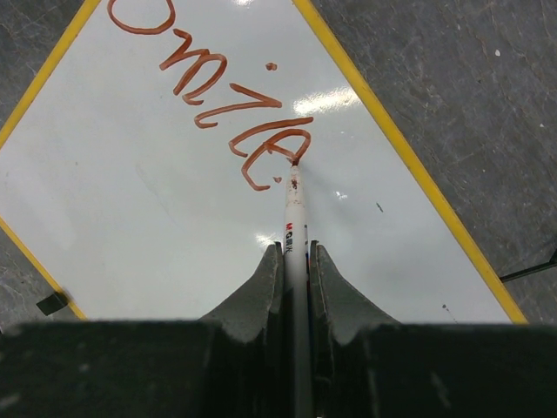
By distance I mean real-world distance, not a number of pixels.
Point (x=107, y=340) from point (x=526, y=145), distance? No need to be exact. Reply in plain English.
The distance of point (x=107, y=340) from point (x=526, y=145) is about 49 cm.
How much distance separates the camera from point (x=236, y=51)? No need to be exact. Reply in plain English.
The camera is separated from point (x=236, y=51) by 18 cm.
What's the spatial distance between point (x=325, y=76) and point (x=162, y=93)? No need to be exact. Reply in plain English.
The 3D distance between point (x=325, y=76) and point (x=162, y=93) comes to 9 cm.
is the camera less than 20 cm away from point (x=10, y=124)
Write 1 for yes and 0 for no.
0
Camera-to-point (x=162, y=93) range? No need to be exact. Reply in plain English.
Measured from the camera, point (x=162, y=93) is 21 cm away.
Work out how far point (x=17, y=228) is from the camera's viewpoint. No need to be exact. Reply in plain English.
Seen from the camera, point (x=17, y=228) lies at a depth of 29 cm.
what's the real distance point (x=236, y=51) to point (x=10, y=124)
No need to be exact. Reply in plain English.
Taking depth into account, point (x=236, y=51) and point (x=10, y=124) are 17 cm apart.
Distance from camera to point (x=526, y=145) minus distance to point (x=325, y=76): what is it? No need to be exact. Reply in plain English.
The distance from the camera to point (x=526, y=145) minus the distance to point (x=325, y=76) comes out to 24 cm.
